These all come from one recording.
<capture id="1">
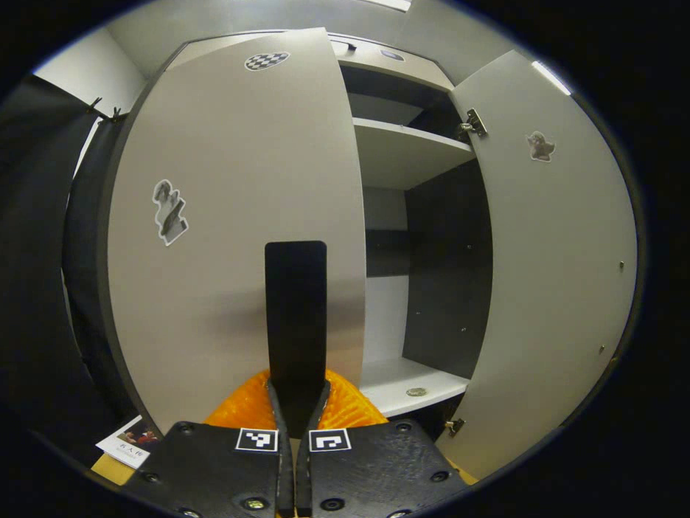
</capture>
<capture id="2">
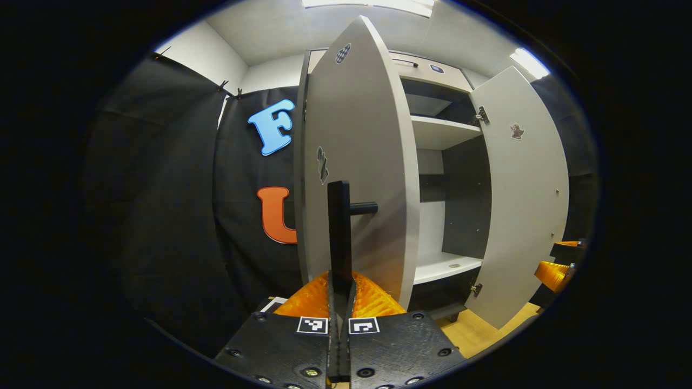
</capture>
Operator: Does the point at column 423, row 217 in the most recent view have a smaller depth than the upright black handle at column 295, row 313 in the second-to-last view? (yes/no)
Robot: No.
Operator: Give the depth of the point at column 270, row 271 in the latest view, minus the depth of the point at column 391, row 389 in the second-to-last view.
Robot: 405 mm.
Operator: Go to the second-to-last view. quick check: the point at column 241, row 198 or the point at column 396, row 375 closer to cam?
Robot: The point at column 241, row 198.
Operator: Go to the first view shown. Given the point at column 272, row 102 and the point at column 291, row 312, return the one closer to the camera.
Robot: The point at column 291, row 312.
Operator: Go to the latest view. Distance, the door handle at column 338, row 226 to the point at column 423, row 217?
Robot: 604 mm.
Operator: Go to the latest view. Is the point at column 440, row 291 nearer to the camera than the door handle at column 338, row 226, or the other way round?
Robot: The door handle at column 338, row 226.
